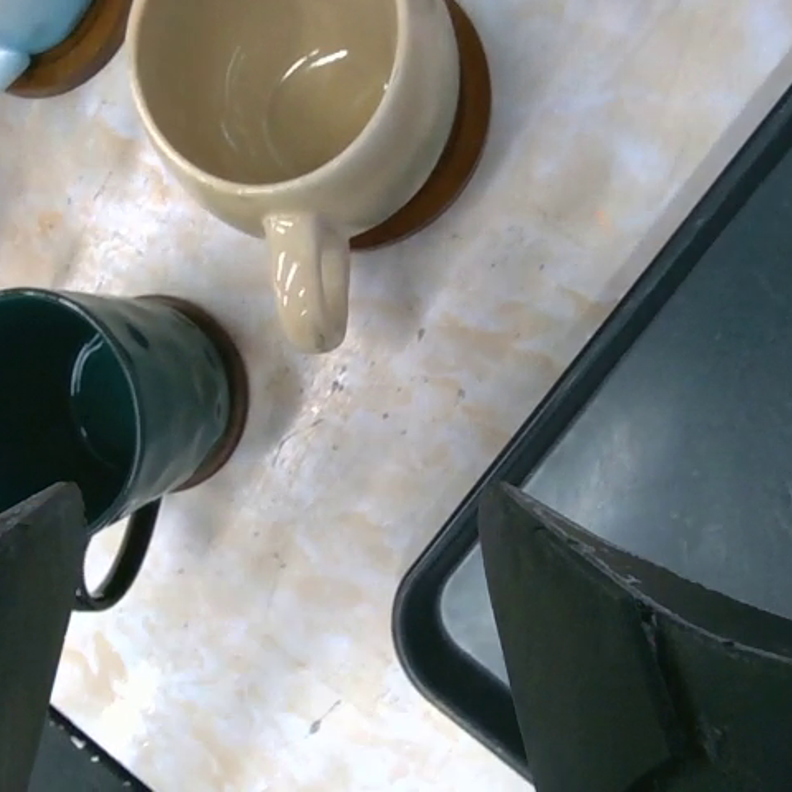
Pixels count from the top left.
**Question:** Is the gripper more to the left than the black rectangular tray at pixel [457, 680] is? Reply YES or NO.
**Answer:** YES.

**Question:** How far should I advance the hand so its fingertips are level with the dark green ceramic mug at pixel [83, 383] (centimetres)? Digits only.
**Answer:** 13.6

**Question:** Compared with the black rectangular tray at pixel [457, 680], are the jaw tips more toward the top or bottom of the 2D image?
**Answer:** Top.

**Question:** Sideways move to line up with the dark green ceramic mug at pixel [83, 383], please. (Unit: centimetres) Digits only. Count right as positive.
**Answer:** -9.5

